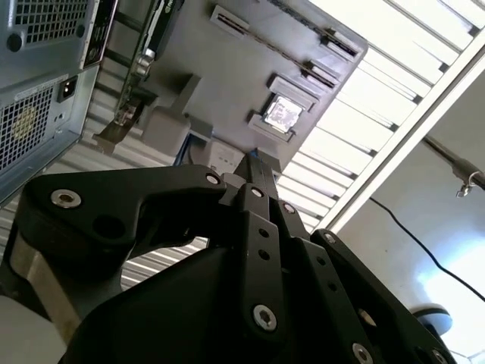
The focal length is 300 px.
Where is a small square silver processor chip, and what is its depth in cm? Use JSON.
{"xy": [283, 113], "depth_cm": 33.7}
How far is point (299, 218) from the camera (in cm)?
12.2
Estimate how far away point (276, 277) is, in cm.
7.5
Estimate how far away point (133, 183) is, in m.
0.087
